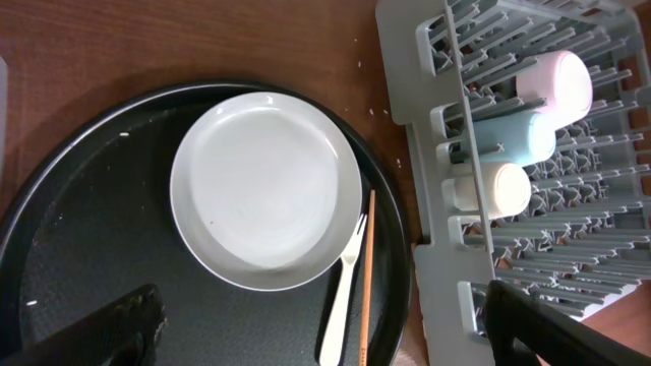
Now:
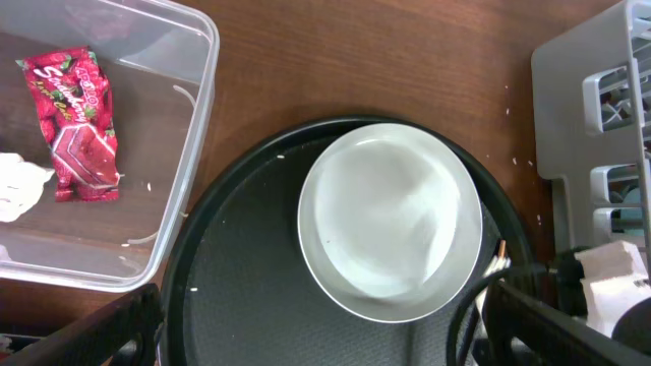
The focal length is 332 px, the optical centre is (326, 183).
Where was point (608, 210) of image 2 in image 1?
[446, 145]
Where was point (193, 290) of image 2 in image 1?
[31, 303]
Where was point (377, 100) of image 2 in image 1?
[225, 62]
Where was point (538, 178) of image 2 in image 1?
[394, 125]
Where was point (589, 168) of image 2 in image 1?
[429, 109]
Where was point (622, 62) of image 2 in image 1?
[441, 10]
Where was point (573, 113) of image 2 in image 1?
[412, 60]
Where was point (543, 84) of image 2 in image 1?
[387, 36]
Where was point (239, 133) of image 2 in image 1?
[57, 115]
